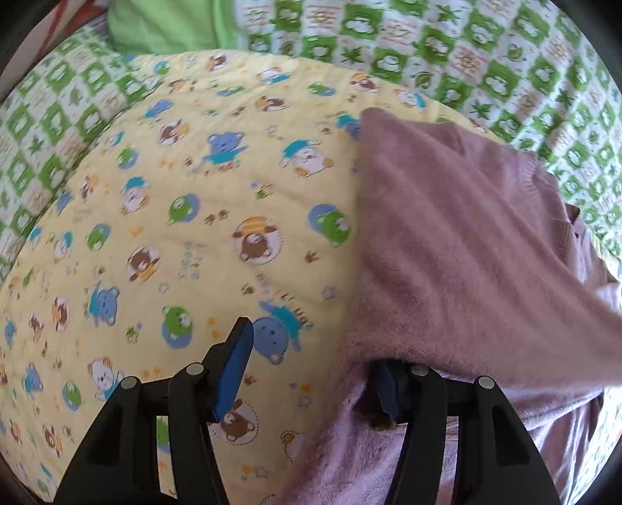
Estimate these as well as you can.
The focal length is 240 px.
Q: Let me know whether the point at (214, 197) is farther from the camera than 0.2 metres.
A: No
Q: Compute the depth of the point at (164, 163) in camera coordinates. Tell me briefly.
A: 0.159 metres, roughly.
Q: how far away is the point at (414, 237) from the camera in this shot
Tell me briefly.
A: Estimated at 0.116 metres.
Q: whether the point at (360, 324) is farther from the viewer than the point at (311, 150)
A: No
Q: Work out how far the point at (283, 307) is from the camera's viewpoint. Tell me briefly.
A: 0.134 metres.
